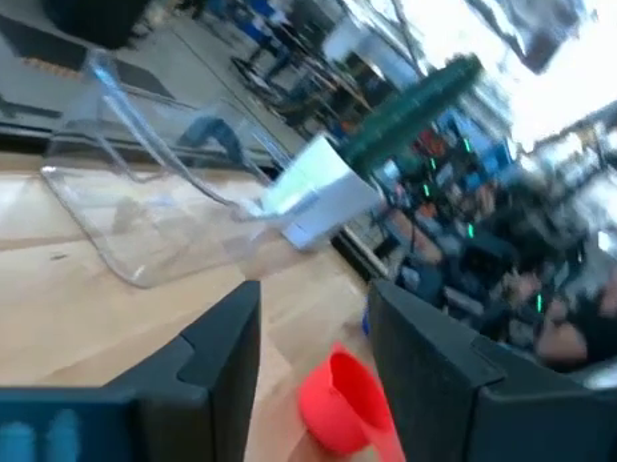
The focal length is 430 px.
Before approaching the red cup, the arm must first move 4.2 cm right and 19.8 cm down.
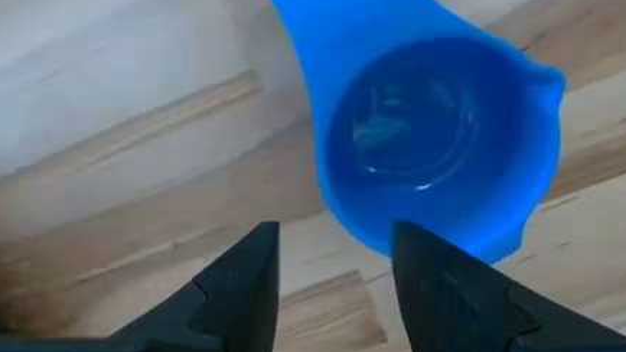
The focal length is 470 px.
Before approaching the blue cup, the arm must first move 4.1 cm right and 1.7 cm up.
